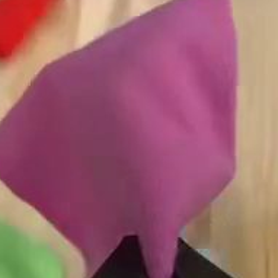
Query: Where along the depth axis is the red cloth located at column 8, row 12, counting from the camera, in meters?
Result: Maybe 0.411 meters.
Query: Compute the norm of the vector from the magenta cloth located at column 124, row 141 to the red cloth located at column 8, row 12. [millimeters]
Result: Approximately 339 millimeters.
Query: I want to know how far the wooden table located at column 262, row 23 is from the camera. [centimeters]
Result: Close to 41.7 centimeters.
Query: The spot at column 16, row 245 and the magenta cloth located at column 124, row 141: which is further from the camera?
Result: The spot at column 16, row 245 is further.
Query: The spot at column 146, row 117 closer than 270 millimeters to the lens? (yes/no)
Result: yes
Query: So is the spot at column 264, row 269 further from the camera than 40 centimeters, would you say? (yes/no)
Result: no
